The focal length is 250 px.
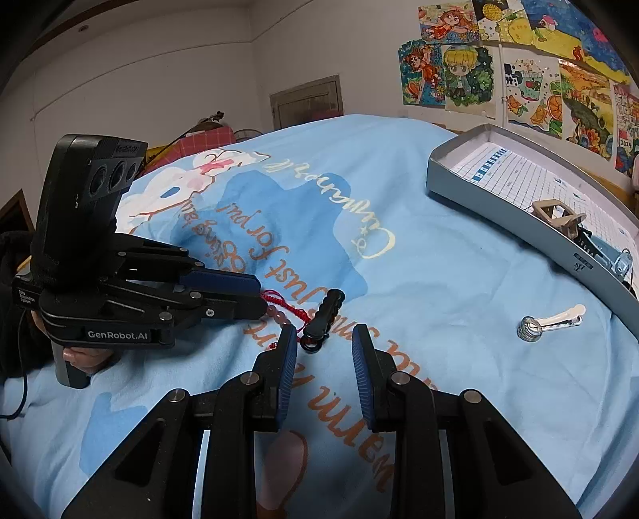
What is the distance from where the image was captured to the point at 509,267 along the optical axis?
0.542ft

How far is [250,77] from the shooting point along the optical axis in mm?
1791

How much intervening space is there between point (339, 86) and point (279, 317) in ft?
5.356

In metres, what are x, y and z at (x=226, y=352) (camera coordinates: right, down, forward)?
(-0.054, 0.047, 0.128)

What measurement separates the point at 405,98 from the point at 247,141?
0.999 m

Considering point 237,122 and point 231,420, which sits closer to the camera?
point 231,420

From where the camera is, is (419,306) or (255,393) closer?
(255,393)

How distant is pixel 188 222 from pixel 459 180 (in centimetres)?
25.7

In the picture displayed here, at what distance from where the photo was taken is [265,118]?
203.9cm

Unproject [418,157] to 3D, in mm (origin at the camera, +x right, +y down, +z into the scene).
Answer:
(120, -139, 266)

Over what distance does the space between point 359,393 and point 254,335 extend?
0.075 meters

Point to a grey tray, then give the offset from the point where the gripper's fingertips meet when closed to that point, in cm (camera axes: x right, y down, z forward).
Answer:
(499,208), offset (15.8, -9.1, 4.4)

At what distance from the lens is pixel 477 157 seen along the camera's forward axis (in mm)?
266

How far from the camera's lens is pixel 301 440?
85 millimetres

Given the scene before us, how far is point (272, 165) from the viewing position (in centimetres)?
28.0

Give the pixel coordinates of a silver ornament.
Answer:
[530, 329]

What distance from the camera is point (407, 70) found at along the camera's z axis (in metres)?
0.877

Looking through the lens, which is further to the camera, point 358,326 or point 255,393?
point 358,326

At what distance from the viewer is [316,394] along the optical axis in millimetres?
107
